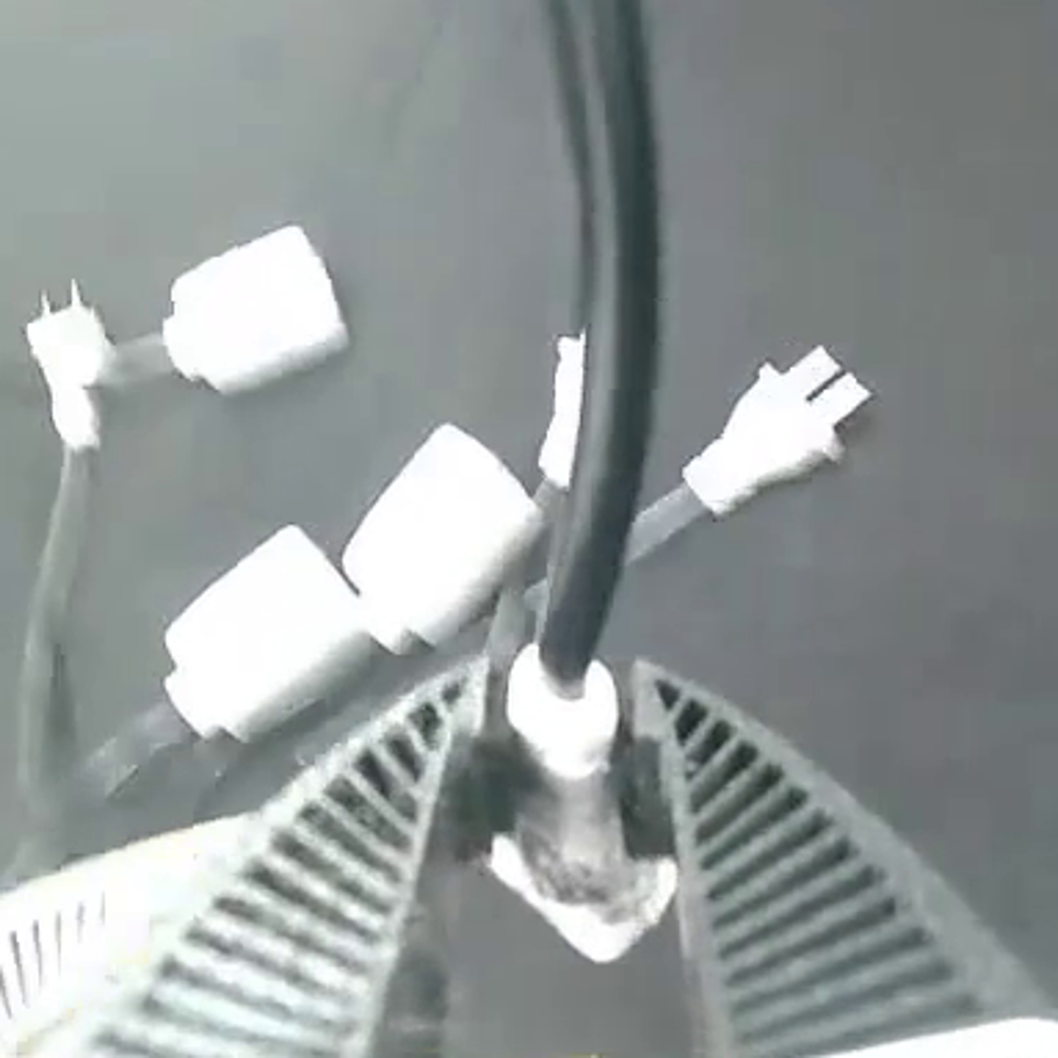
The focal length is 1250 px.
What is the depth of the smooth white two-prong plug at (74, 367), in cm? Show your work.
True span ≈ 2.4 cm
Edge pixels: (44, 377), (113, 355)
Apparent span = √((113 − 44)² + (377 − 355)²) = 72 px
Distance from the camera = focal length × true span / apparent span = 1250 × 2.4 / 72 = 41.7 cm
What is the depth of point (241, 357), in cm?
40.7
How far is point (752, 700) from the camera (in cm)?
30.8
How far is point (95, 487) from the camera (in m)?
0.407
